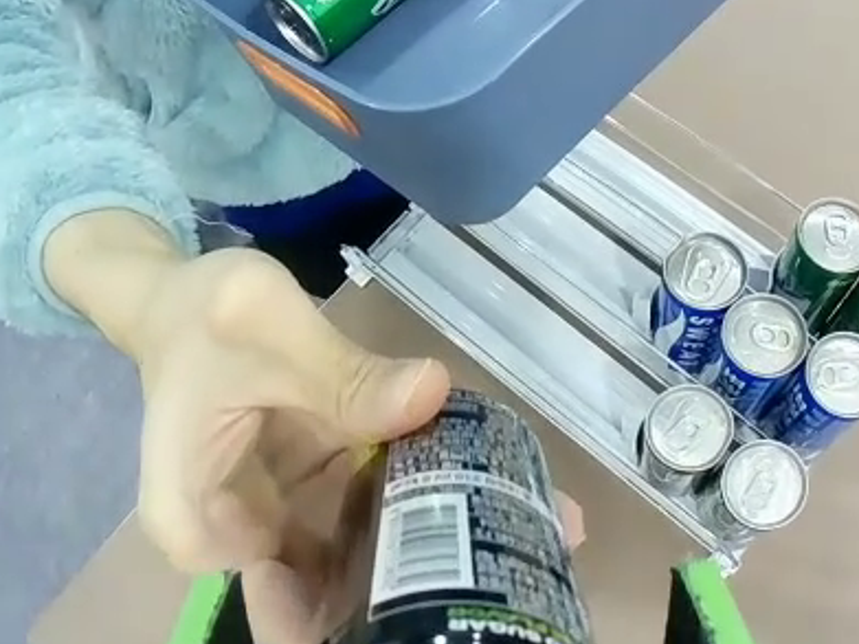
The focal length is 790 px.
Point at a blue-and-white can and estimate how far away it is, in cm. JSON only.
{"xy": [704, 273], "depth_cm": 45.9}
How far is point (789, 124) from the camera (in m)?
0.628
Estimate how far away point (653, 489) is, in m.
0.540
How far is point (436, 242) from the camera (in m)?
0.643
